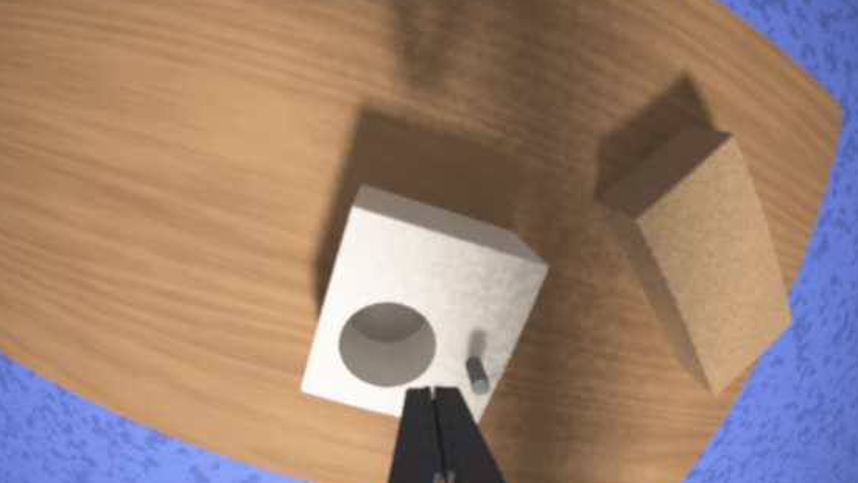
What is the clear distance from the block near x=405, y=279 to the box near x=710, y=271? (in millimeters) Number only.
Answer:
41
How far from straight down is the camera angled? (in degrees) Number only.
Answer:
16
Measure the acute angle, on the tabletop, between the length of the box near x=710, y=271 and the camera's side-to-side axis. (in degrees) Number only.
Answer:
53
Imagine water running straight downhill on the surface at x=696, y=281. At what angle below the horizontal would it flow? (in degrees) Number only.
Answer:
0
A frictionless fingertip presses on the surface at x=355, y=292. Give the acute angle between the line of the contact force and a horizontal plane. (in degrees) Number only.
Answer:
90
